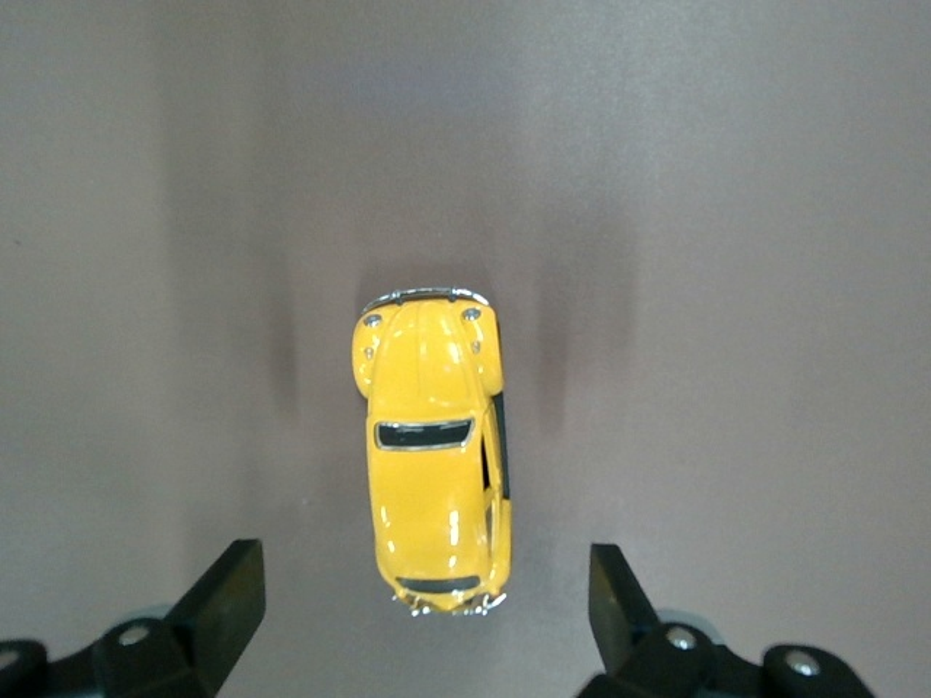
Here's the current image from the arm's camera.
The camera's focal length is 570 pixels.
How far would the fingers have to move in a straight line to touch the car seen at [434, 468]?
Roughly 2.6cm.
